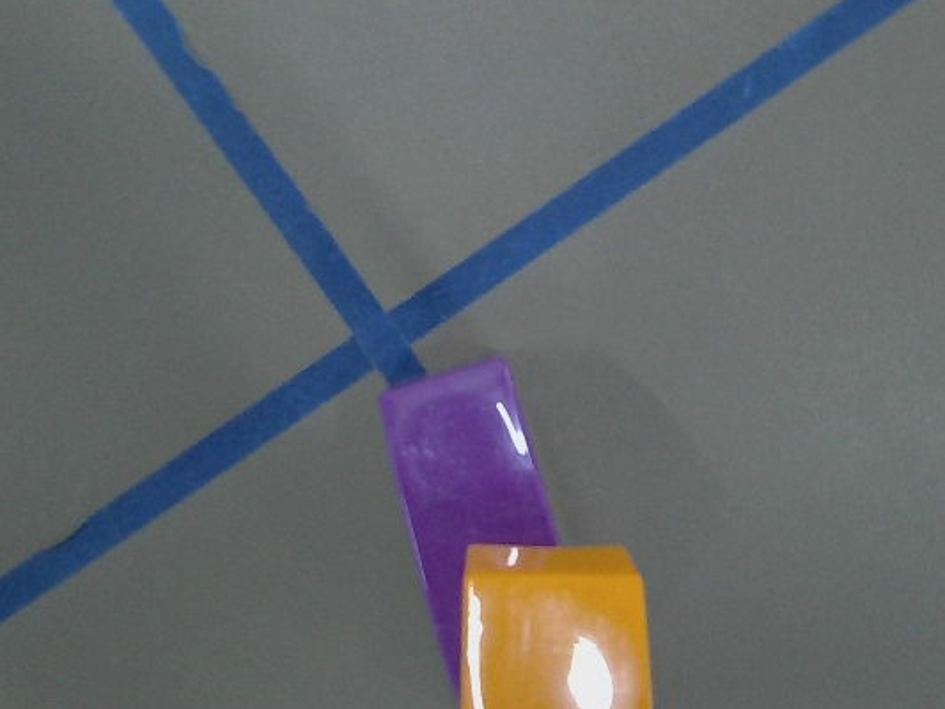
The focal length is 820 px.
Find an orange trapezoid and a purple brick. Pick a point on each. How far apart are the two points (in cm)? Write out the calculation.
Orange trapezoid: pixel (554, 663), depth ~ 13.3 cm
Purple brick: pixel (467, 470), depth ~ 17.5 cm
Difference in the image plane ~ 2.9 cm
Depth difference = 17.5 - 13.3 = 4.2 cm
Straight-line distance = sqrt(difference in the image plane**2 + depth difference**2) = sqrt(2.9**2 + 4.2**2) = 5.1 cm
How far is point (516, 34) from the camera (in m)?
0.200
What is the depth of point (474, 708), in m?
0.132
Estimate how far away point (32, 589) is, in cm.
21.1
